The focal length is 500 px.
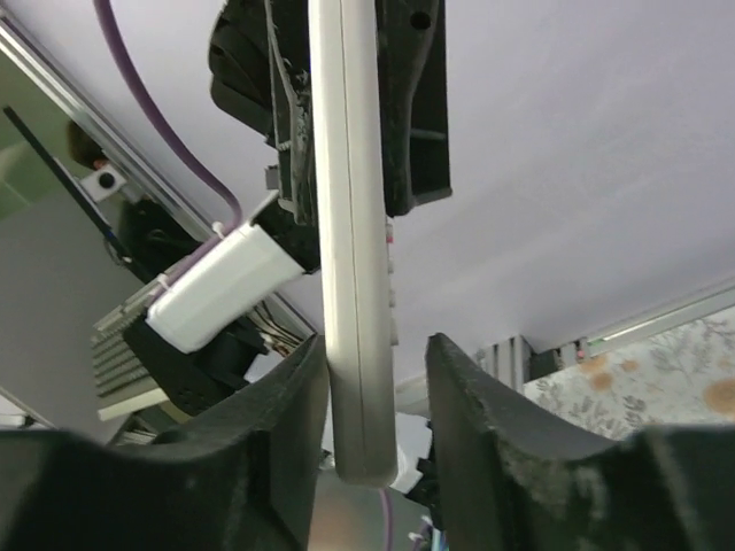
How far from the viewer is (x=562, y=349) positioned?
0.727 meters

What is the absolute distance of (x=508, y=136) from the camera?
0.613 meters

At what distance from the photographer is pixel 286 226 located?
1.106 feet

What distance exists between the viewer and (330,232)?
0.407ft

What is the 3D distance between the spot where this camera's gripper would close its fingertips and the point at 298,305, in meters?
0.720

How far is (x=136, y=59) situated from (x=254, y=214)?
479mm

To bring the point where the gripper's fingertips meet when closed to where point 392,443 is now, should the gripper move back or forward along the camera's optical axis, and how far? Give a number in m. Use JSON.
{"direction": "back", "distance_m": 0.025}

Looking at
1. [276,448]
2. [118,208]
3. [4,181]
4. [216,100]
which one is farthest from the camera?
[4,181]

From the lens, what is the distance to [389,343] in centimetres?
12.5

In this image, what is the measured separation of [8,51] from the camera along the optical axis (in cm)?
67.2

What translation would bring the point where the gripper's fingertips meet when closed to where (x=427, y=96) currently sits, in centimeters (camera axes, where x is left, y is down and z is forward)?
(-2.1, -9.2, 5.1)

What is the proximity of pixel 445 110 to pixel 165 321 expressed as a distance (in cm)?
32.8

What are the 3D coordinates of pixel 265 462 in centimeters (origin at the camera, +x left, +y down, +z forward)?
(1.5, 2.7, 7.2)

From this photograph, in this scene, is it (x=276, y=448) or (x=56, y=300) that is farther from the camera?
(x=56, y=300)

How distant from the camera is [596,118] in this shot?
57.8 centimetres

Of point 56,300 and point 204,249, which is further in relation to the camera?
point 56,300

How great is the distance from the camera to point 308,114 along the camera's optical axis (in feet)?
0.509

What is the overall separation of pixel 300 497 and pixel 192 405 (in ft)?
1.424

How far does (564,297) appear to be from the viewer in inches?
28.62

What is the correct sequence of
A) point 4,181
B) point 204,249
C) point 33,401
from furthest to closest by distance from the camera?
1. point 4,181
2. point 33,401
3. point 204,249

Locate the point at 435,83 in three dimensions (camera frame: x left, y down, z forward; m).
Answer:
(-0.028, -0.078, 0.202)

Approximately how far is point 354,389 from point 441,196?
10.5 cm

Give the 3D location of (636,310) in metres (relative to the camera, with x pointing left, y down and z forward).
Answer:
(-0.393, 0.051, 0.710)

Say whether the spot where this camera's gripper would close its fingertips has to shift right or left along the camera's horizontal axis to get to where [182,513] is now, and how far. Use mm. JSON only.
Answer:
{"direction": "left", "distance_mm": 22}

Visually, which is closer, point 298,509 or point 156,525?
point 156,525

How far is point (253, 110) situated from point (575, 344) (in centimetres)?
59.2
